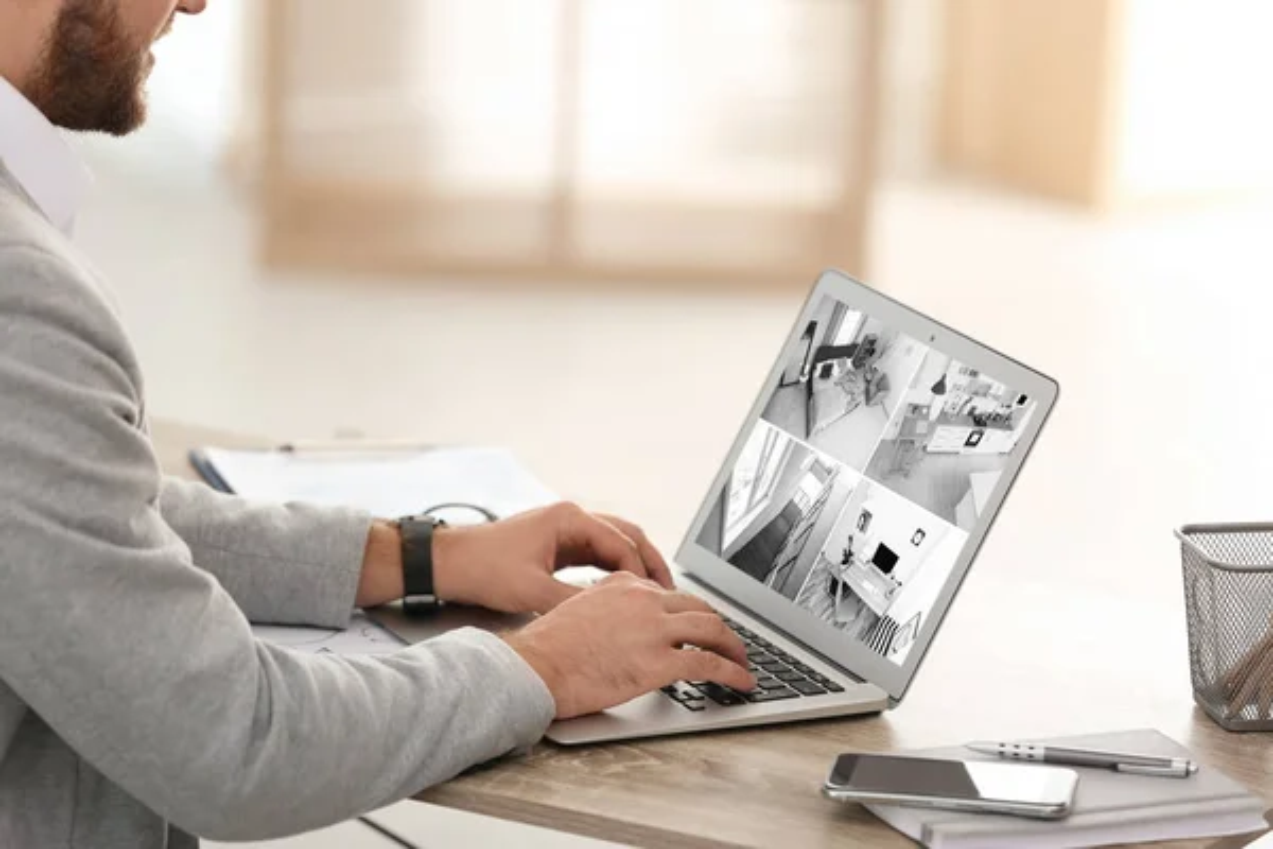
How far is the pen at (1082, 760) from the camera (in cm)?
208.2
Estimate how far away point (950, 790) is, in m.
2.013
